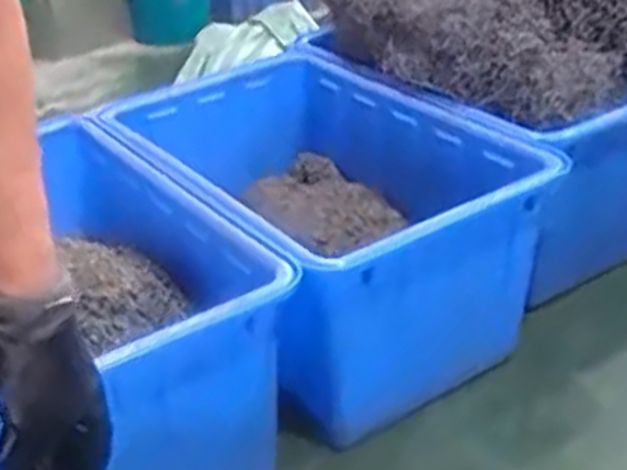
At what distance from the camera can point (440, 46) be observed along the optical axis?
1499 mm

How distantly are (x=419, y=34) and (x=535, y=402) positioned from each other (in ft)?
1.99

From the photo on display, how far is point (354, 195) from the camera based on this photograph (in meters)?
1.64

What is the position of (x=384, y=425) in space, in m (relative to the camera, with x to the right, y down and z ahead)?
(0.105, 0.281, 1.385)

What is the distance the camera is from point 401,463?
4.422ft

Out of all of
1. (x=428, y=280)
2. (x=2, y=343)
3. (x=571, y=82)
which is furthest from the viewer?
(x=571, y=82)

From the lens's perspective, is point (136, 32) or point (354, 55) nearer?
point (354, 55)

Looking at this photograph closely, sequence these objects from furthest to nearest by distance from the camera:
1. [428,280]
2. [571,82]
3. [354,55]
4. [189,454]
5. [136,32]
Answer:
[136,32], [354,55], [571,82], [428,280], [189,454]

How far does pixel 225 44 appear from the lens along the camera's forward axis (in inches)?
74.29

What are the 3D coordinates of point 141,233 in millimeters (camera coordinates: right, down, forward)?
(-262, -2, 1407)

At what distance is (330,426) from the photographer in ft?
4.42

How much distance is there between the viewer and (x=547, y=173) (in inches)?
51.42

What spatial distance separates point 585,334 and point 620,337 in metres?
0.06

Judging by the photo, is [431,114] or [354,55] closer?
[431,114]

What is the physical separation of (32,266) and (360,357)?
826mm

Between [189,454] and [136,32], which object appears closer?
[189,454]

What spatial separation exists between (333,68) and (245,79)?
0.577 feet

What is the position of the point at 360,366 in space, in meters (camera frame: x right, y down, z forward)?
(0.066, 0.187, 1.331)

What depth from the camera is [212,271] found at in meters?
1.27

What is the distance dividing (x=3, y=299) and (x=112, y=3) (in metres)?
2.45

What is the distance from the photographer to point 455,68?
4.882 ft

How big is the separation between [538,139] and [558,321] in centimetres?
33.9

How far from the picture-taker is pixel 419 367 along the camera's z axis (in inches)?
55.15
